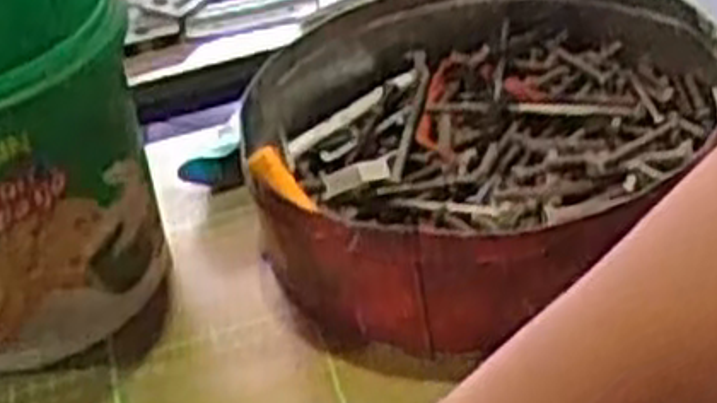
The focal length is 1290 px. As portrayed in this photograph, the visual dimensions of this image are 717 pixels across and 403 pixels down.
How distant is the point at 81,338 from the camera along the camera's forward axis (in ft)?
2.194

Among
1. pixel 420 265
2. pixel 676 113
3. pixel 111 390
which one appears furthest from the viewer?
pixel 676 113

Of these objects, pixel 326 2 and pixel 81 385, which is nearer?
pixel 81 385

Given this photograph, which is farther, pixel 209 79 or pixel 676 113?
pixel 209 79

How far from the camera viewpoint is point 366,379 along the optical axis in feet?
2.030

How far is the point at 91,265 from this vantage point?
647 mm

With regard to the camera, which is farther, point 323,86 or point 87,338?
point 323,86

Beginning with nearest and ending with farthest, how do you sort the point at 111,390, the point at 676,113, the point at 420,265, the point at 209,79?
the point at 420,265 → the point at 111,390 → the point at 676,113 → the point at 209,79

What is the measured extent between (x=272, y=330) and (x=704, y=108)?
0.877 feet

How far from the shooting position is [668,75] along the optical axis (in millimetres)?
732

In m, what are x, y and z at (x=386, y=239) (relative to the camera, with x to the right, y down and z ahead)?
(0.013, 0.017, 0.586)

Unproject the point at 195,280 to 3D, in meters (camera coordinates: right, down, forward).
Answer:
(-0.088, 0.043, 0.712)

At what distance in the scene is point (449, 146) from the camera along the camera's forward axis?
0.711m

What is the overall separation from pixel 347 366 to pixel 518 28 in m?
0.261

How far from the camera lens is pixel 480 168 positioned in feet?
2.257

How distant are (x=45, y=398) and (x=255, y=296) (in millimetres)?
117

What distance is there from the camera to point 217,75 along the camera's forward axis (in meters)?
0.920

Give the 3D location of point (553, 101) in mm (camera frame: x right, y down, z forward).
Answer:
(112, -57, 730)

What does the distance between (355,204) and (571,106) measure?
0.466ft

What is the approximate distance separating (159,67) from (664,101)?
36.4 centimetres

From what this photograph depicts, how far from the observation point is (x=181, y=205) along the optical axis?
0.754 meters

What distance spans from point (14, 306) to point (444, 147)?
0.778 ft

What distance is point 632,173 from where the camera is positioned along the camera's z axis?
66.3 centimetres
